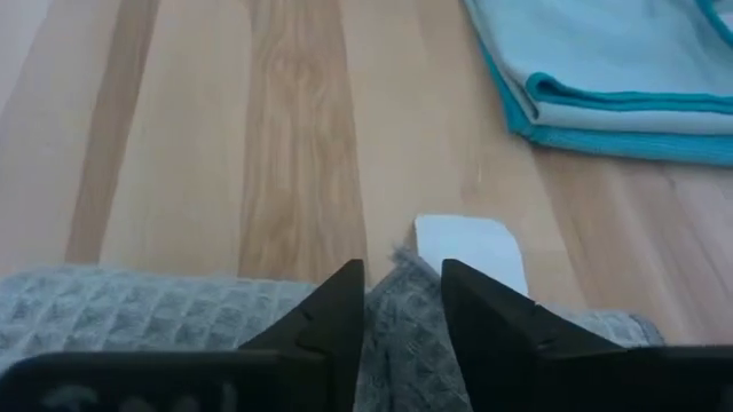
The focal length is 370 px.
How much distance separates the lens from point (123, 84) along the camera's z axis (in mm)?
154

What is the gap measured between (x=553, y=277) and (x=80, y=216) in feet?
0.585

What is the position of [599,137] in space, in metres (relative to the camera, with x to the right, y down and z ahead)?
(0.113, -0.034, 0.180)

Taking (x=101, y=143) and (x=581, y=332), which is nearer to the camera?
(x=581, y=332)

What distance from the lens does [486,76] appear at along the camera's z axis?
202 millimetres

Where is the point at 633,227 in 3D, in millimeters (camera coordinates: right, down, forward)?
(125, 9, 173)

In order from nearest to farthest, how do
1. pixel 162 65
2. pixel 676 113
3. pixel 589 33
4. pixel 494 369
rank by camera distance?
pixel 494 369, pixel 162 65, pixel 676 113, pixel 589 33

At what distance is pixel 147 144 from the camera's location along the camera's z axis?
5.66 inches

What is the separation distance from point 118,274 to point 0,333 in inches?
0.97

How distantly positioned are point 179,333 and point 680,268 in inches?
8.00

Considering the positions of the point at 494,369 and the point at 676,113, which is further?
the point at 676,113

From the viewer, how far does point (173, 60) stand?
16.5cm

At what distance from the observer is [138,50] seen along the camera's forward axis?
16.4 cm

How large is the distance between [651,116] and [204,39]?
0.720ft

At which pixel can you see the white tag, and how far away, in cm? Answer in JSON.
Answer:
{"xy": [467, 248], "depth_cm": 14.7}

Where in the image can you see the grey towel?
(401,292)

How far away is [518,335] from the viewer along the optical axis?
0.062 m

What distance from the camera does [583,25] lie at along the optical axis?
0.212 metres

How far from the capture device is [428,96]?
186mm
